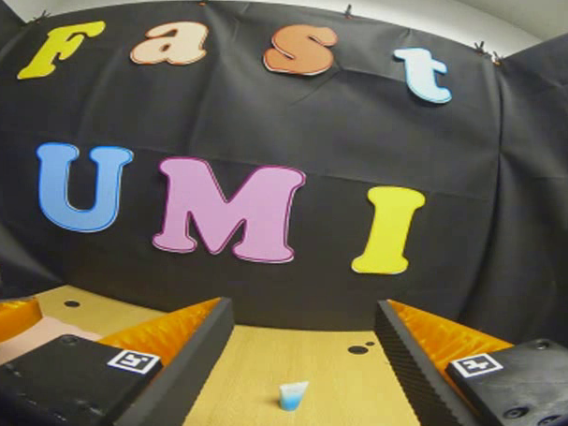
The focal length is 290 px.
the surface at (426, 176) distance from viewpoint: 721 millimetres
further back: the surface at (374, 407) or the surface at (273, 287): the surface at (273, 287)
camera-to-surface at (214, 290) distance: 748 millimetres
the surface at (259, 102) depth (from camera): 688 millimetres
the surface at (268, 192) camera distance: 713 millimetres
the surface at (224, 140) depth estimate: 696 millimetres
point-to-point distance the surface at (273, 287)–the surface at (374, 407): 458 millimetres
